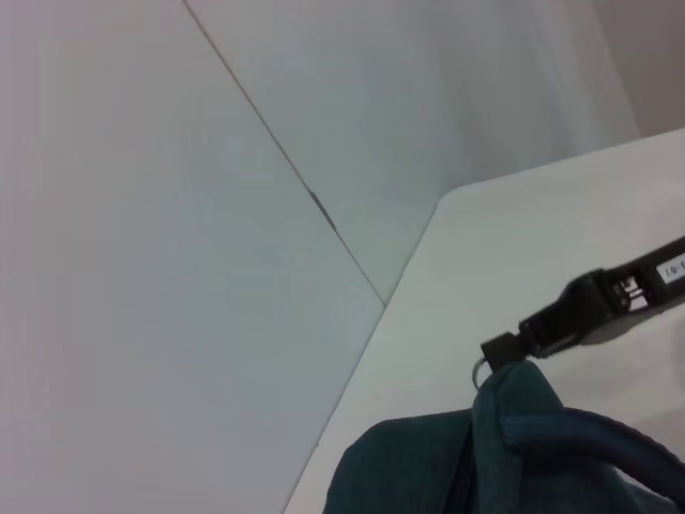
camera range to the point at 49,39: 419 millimeters.
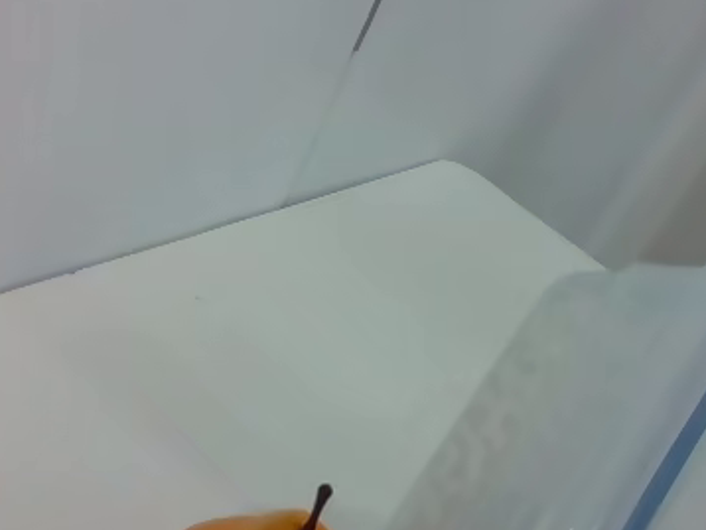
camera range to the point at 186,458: 506 millimeters.
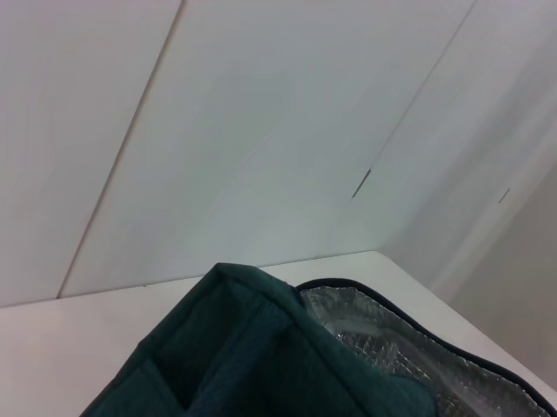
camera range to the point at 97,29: 298 millimeters.
